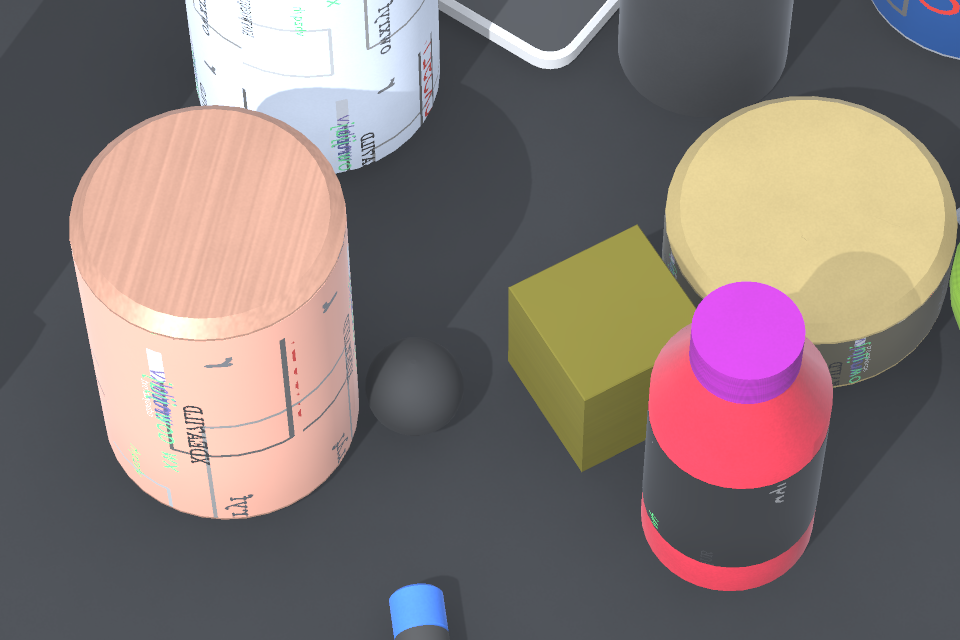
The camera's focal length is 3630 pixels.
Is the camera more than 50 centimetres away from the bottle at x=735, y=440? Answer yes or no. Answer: Yes
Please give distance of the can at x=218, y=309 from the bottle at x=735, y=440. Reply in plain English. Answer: About 14.1 centimetres, straight-line.
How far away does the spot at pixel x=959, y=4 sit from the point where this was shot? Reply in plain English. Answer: Estimated at 109.4 centimetres.
